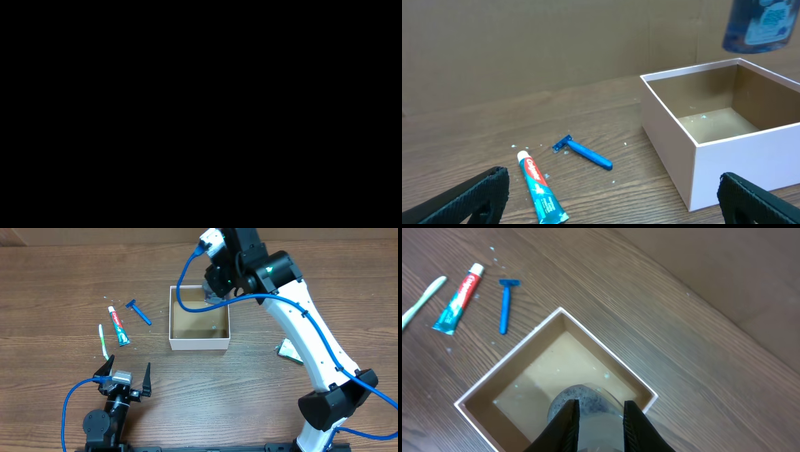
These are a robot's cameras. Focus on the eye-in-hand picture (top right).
camera range to the blue bottle at pixel [765, 13] - 0.253 meters.
the blue bottle at pixel [765, 13] in-plane gripper correction - Right by 0.177 meters / up by 0.053 meters.
